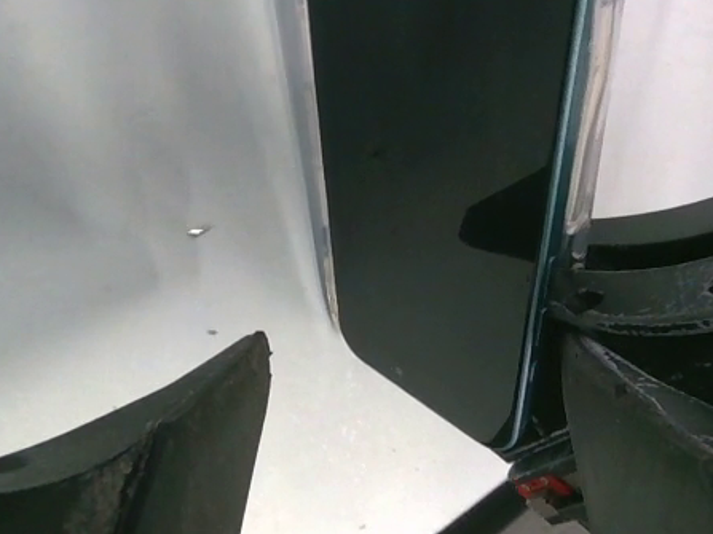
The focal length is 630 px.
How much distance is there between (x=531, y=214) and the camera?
0.129 meters

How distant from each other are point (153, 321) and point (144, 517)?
0.086 m

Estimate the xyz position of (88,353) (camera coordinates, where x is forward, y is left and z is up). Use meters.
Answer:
(0.159, 0.065, -0.021)

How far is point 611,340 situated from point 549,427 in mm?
42

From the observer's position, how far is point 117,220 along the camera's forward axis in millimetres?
151

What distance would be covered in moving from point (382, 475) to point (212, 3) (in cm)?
19.3

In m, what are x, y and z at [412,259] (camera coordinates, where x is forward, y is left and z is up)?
(0.162, -0.015, 0.002)

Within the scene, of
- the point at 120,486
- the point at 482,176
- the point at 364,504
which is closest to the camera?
the point at 120,486

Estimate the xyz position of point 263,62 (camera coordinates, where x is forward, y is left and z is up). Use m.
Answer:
(0.160, 0.023, 0.051)

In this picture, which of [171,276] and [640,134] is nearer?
[171,276]

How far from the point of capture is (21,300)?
0.473ft

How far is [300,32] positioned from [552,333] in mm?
100

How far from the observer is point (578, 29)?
10.5 centimetres

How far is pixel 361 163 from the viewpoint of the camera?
15.9 cm

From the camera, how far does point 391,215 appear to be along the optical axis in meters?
0.160

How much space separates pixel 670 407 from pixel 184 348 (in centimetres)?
12.7

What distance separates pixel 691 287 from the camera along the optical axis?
12.1 cm

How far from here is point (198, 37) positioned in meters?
0.147

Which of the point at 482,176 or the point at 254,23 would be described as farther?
the point at 254,23

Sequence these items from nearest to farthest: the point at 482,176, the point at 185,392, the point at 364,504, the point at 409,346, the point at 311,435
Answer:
1. the point at 185,392
2. the point at 482,176
3. the point at 409,346
4. the point at 311,435
5. the point at 364,504

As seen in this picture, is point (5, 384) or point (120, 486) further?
point (5, 384)

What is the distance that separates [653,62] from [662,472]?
0.259 meters

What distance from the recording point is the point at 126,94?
142mm
